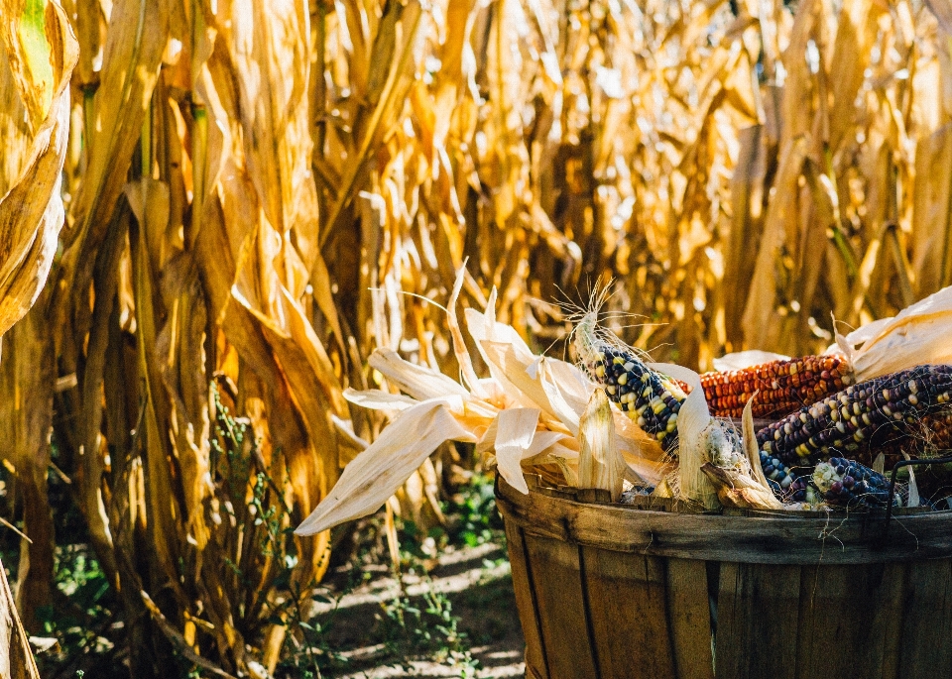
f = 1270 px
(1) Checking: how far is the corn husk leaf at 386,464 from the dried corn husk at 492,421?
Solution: Somewhere around 91 mm.
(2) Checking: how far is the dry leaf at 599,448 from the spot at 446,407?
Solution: Somewhere around 137 mm.
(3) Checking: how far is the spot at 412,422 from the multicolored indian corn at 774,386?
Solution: Somewhere around 295 mm.
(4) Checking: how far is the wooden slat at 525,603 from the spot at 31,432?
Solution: Somewhere around 435 mm.
